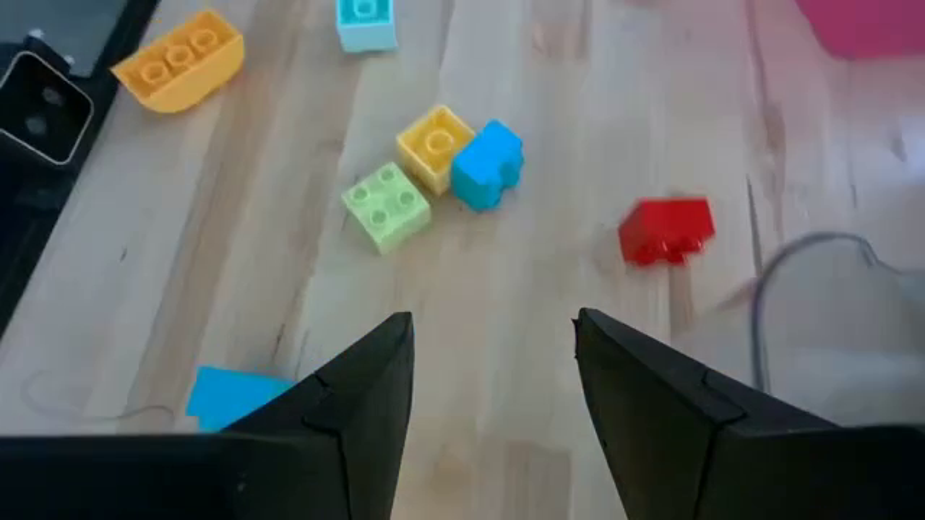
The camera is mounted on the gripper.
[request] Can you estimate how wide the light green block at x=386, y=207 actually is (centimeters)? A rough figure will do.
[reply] Probably around 3 centimeters.
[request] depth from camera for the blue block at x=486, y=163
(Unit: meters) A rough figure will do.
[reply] Estimated at 0.22 meters.
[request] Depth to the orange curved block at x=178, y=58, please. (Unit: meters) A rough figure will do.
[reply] Somewhere near 0.26 meters.
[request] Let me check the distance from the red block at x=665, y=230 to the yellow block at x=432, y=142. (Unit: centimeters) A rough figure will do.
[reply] ~12 centimeters
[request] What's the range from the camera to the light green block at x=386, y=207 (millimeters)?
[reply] 226 millimeters from the camera.
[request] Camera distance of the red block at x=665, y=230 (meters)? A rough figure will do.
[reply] Roughly 0.21 meters from the viewpoint.
